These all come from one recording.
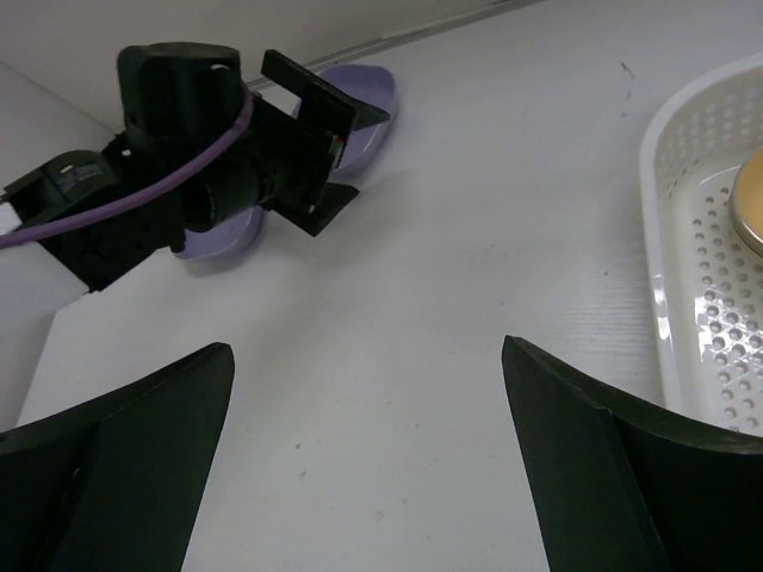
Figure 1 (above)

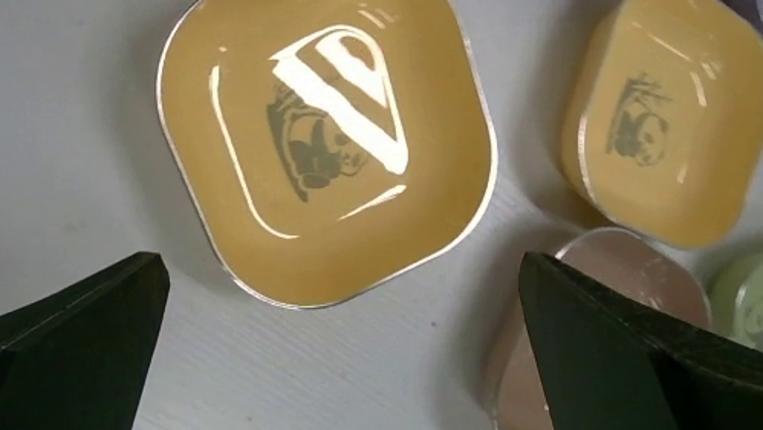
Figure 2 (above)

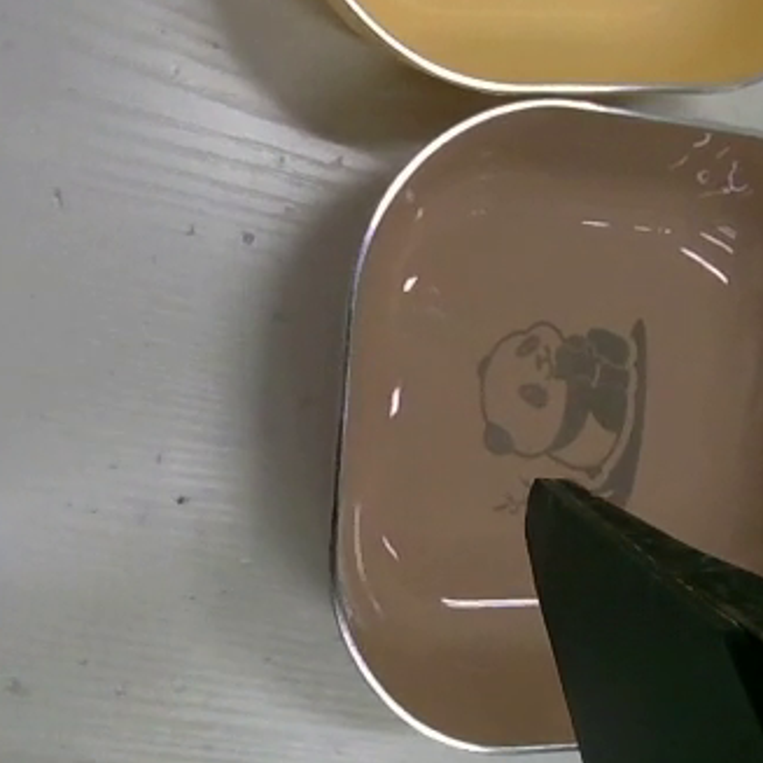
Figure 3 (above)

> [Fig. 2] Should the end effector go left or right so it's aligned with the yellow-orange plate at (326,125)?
left
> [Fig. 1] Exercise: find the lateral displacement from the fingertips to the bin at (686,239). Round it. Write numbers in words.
twenty-four centimetres to the right
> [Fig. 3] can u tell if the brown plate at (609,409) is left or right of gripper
right
